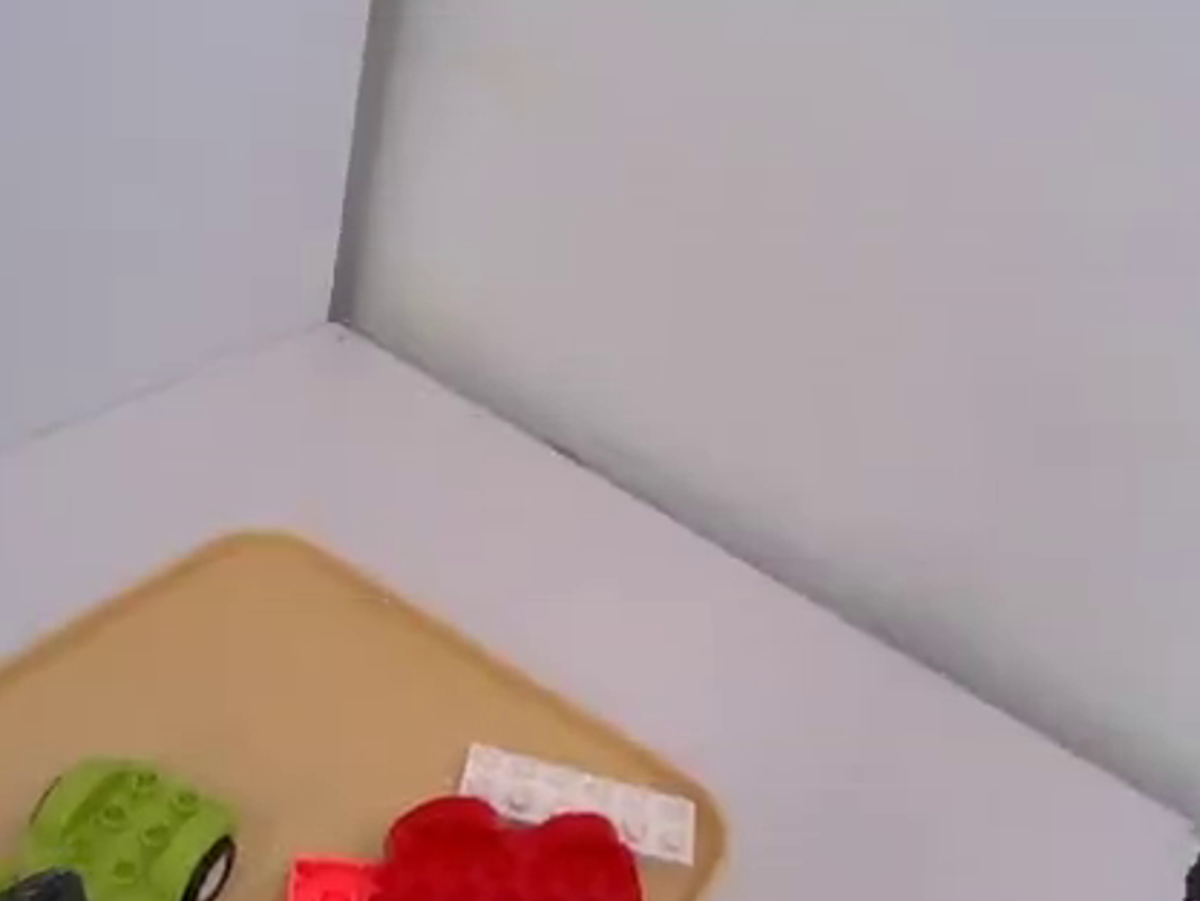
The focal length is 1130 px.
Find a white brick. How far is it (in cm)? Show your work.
Position in the image: (579, 795)
Edges: (460, 772), (694, 836)
Size in the image = sqrt((694 - 460)**2 + (836 - 772)**2) = 243 px
True size ~ 9.7 cm
Distance from the camera = focal length * true size / size in the image = 1130 * 9.7 / 243 = 45.1 cm
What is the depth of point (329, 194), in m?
0.65
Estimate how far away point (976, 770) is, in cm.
55.2
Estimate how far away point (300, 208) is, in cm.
64.0
